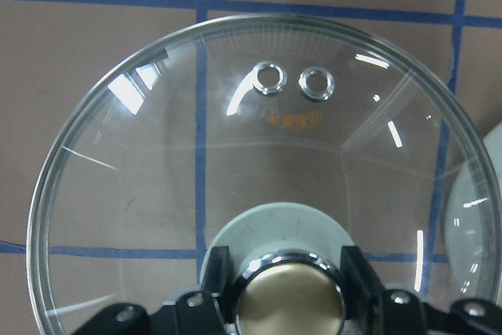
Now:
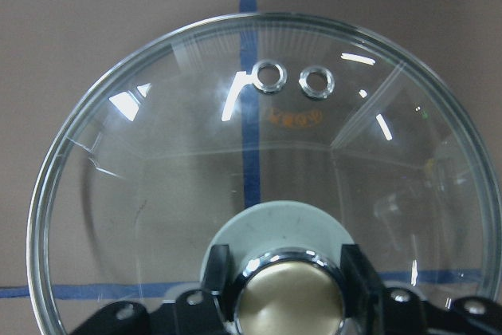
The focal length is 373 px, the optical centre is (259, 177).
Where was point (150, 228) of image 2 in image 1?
[134, 216]
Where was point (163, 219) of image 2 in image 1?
[142, 211]
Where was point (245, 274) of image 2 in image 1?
moved
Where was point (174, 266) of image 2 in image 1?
[146, 240]
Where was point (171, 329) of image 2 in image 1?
on the gripper
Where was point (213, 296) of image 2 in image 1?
on the gripper
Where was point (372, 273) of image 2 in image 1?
on the gripper
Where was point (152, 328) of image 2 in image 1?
on the gripper
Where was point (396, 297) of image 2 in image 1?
on the gripper
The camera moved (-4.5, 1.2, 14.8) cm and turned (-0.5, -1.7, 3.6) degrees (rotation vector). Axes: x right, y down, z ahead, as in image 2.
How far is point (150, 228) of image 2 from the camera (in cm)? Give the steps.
In image 1: (134, 216)
Lens distortion: small
Without the rotation = (134, 216) rotated by (0.5, 1.7, -3.6) degrees = (149, 220)
Disparity in y = 220 - 228 = -8 px, too small to triangulate
Depth: about 22.5 cm
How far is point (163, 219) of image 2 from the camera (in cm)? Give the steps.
In image 1: (142, 211)
Lens distortion: small
Without the rotation = (142, 211) rotated by (0.5, 1.7, -3.6) degrees = (156, 214)
Disparity in x = 156 - 163 = -7 px, too small to triangulate
Depth: about 22.4 cm
